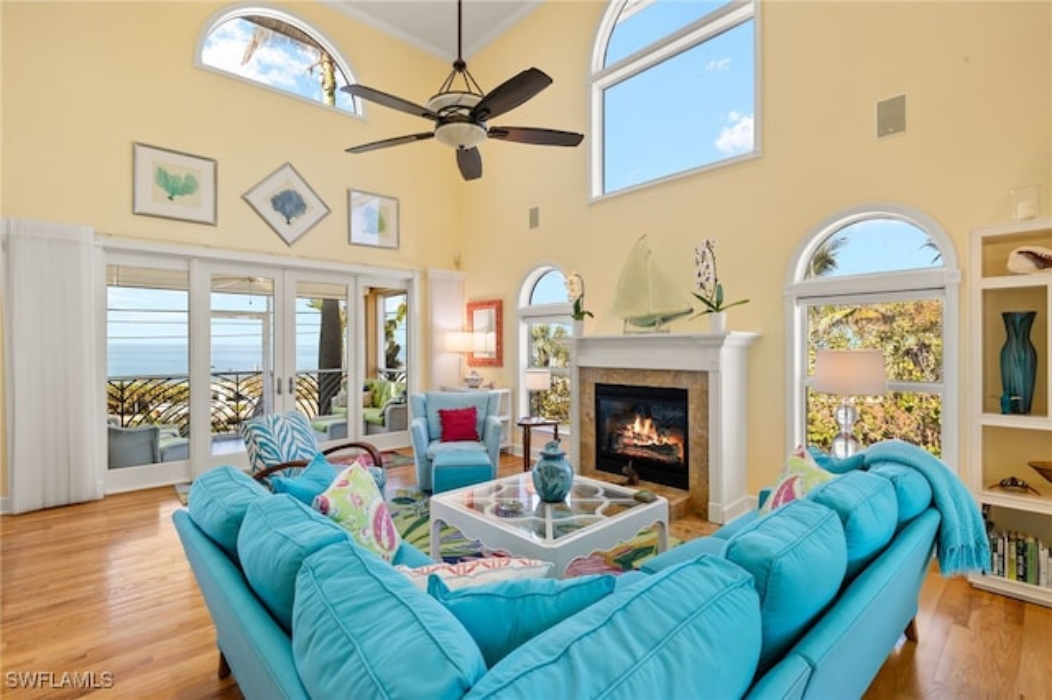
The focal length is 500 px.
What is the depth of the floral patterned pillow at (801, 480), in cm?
210.5
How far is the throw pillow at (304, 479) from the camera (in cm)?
220.3
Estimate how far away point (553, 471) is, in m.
2.803
